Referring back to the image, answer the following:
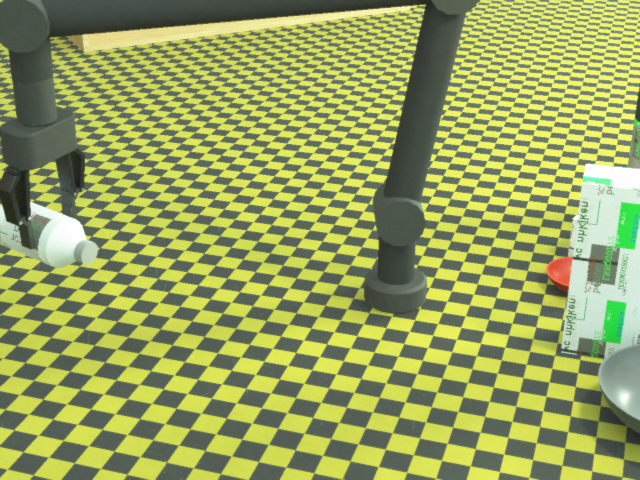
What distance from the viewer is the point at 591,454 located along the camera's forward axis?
3.674ft

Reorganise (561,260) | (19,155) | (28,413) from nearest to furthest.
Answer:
(28,413)
(19,155)
(561,260)

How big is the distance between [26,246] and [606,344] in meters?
0.732

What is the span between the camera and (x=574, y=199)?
1716 mm

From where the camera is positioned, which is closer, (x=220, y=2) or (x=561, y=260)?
(x=220, y=2)

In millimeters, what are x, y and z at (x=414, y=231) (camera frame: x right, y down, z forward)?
(120, -11, 1334)

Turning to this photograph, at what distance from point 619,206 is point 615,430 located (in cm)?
25.1

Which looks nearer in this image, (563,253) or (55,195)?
(563,253)

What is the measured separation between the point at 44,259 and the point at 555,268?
2.268 feet

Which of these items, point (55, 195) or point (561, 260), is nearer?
point (561, 260)

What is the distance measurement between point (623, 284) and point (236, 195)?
705 millimetres

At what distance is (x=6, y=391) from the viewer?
1.219m

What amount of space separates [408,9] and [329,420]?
6.113 feet

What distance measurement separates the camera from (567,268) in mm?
1475

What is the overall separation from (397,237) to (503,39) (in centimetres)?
137.4

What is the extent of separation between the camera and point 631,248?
121.5 cm

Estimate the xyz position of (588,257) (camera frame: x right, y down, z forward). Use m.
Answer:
(0.315, 0.021, 1.235)

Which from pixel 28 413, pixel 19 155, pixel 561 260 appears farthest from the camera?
pixel 561 260

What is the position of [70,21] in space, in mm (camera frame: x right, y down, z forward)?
(-285, -249, 1201)

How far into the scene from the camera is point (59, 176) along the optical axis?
136.2 cm

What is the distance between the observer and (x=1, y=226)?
136.4cm

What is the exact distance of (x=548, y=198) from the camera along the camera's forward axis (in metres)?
1.719

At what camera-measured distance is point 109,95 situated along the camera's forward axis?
7.143 ft
